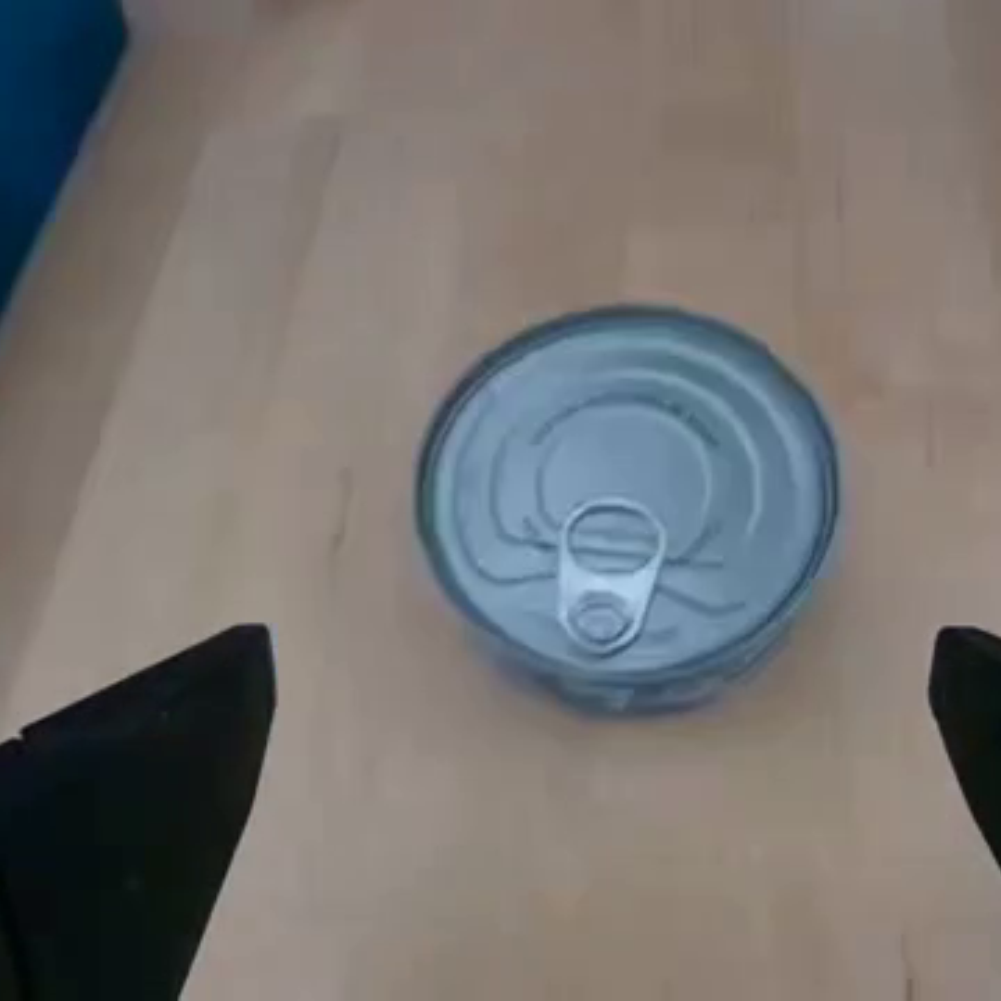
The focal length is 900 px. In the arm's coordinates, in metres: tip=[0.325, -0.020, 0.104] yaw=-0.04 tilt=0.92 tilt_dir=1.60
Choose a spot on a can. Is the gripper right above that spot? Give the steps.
Can: pixel (627, 513)
Spot straight below the gripper: (598, 830)
Offset right in the image: about 0.009 m
Offset up in the image: about 0.050 m
Image right, in the arm's axes = (cos(yaw), sin(yaw)) = (cos(-0.04), sin(-0.04)) = (0.999, -0.040)
Image up, in the arm's axes = (-sin(yaw), cos(yaw)) = (0.040, 0.999)
Move = offset right * image right + offset up * image up = 0.009 * (0.999, -0.040) + 0.050 * (0.040, 0.999) = (0.011, 0.050) m
Goal = tip + move = (0.325, -0.020) + (0.011, 0.050) = (0.336, 0.030) m
Length of the move = sqrt(0.011^2 + 0.050^2) = 0.051 m
Lined up (within 0.02 m)? 0.051 >= 0.02, so no
